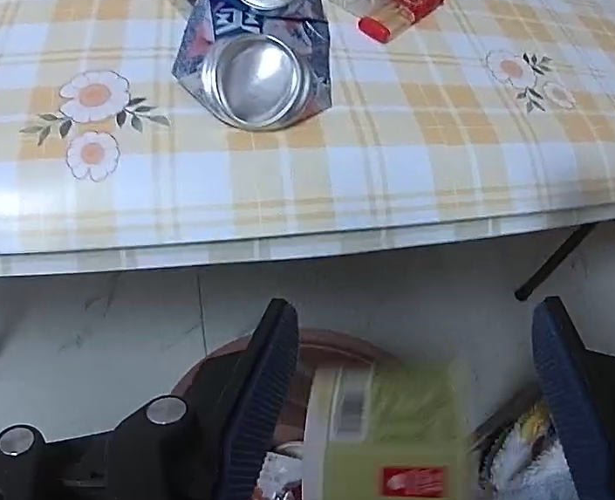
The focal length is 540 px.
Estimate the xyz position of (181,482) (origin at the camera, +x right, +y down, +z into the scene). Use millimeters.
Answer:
(-20, 34, 73)

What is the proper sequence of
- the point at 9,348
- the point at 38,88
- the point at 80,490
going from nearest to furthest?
the point at 80,490
the point at 38,88
the point at 9,348

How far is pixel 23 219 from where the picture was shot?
0.227 meters

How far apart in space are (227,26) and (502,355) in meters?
0.668

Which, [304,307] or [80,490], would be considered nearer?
[80,490]

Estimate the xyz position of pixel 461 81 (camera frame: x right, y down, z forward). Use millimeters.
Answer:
(96, -106, 317)

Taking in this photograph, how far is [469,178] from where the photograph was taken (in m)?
0.281

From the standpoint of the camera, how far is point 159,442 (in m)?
0.077

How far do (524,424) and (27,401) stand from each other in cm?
60.5

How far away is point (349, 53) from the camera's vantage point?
30.9 centimetres

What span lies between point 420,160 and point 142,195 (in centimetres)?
14.3

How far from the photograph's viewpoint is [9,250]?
0.227m

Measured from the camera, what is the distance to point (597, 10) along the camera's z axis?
0.419 metres

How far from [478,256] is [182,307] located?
1.579 feet

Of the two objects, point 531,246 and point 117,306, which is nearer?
point 117,306

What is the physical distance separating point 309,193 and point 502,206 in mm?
111

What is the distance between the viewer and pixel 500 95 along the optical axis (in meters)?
0.317

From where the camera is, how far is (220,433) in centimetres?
8.1

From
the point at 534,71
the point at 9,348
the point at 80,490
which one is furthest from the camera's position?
the point at 9,348

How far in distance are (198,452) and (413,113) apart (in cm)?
25.1

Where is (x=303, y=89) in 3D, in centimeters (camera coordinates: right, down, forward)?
(-0.3, -7.9, 25.9)

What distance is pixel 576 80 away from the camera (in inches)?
13.63

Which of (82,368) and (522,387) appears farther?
(522,387)
